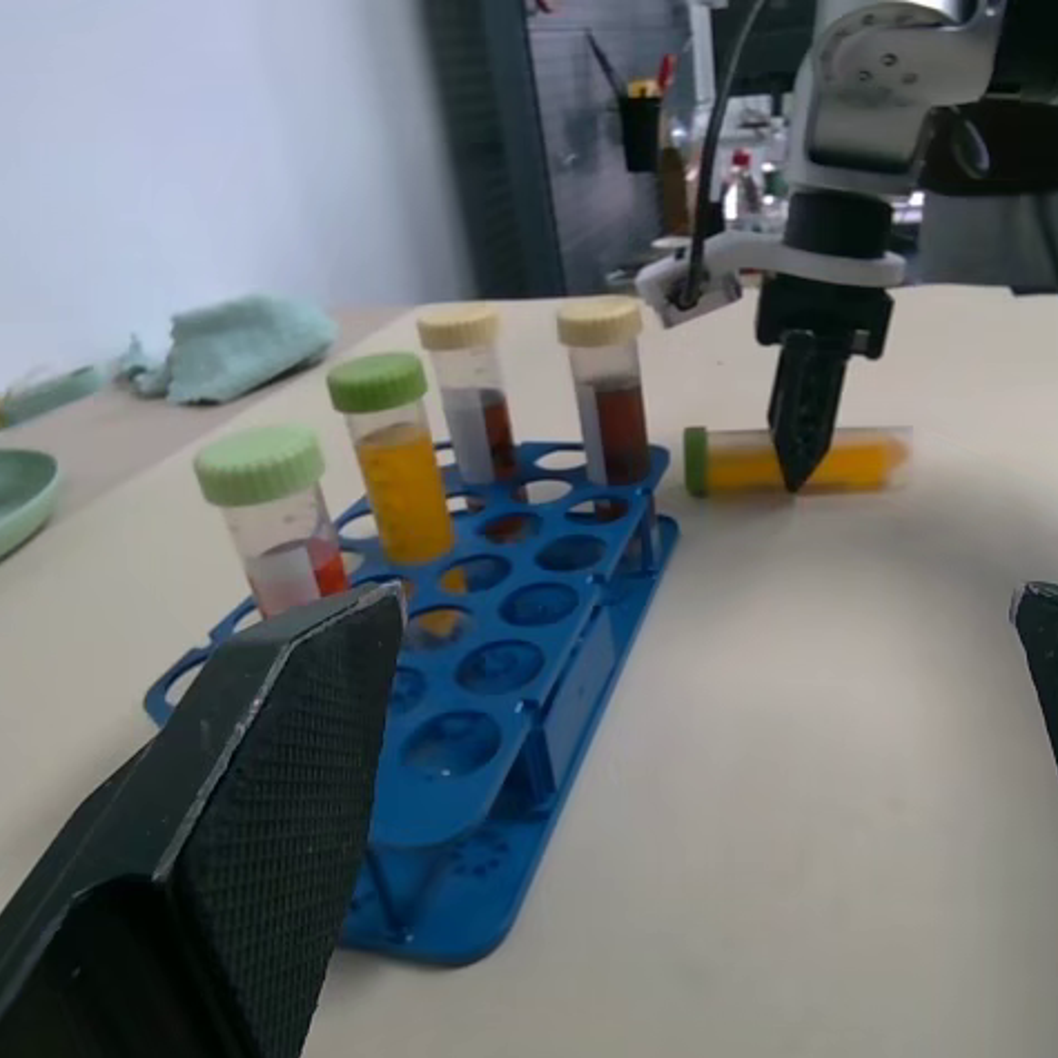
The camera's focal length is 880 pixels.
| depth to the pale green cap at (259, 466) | 23.9 centimetres. |
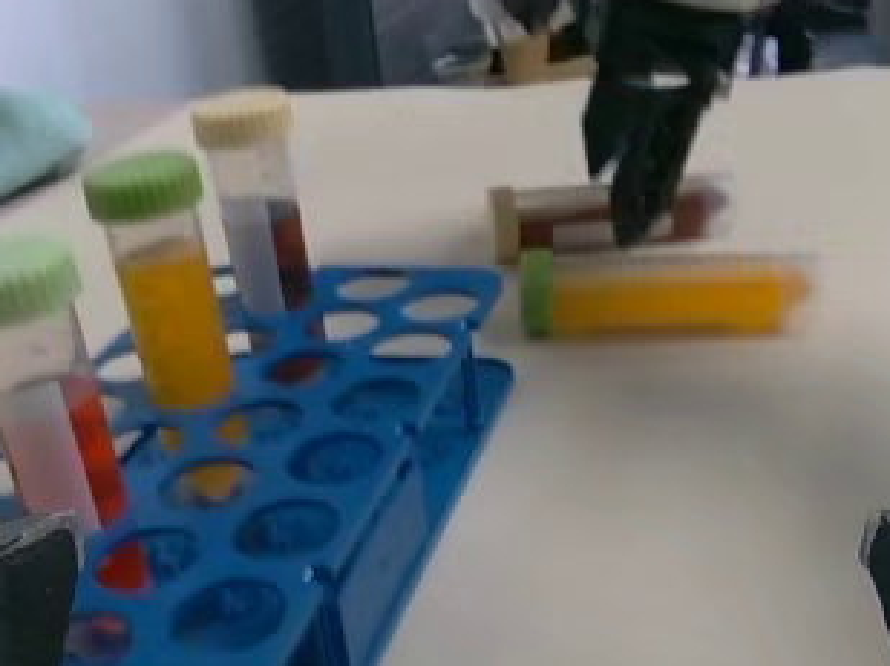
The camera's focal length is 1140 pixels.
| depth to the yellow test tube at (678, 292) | 44.5 centimetres. |
